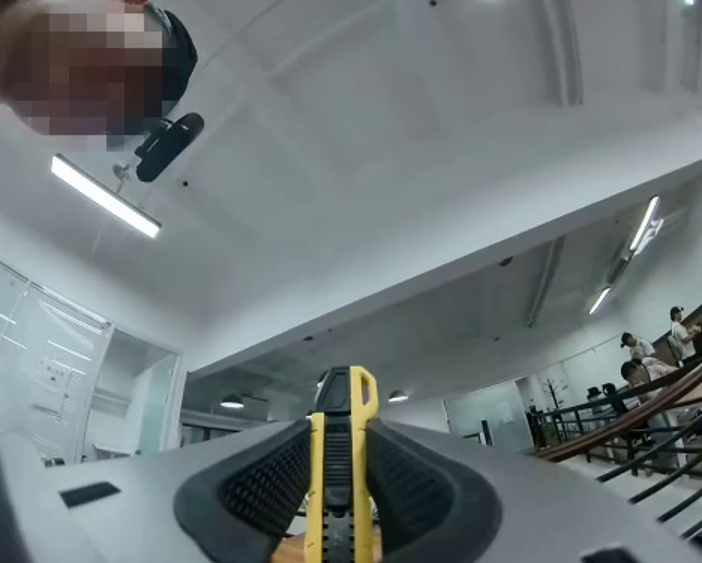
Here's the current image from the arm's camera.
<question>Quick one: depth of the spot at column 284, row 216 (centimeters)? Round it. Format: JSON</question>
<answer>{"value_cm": 281}</answer>
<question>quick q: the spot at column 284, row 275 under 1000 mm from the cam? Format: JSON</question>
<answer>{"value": false}</answer>
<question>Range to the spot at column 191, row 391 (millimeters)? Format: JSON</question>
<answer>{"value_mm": 4221}</answer>
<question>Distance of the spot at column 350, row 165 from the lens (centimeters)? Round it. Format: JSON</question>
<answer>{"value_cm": 245}</answer>
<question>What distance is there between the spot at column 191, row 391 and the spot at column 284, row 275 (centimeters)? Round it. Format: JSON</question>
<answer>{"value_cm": 443}</answer>
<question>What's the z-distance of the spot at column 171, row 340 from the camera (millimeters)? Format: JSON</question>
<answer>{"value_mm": 2407}</answer>
